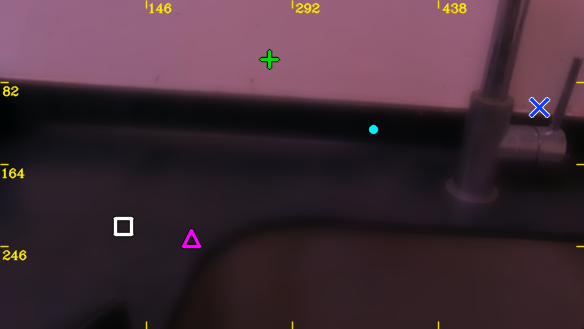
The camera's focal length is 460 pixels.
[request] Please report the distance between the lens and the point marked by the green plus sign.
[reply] 18.6 inches
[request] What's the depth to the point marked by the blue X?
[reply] 18.1 inches
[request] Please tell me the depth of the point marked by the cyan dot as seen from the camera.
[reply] 18.5 inches
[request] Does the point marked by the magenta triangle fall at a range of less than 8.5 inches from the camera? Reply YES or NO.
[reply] NO
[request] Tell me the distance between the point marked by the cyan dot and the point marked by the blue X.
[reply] 7.1 inches
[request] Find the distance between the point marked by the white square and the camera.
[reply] 14.8 inches
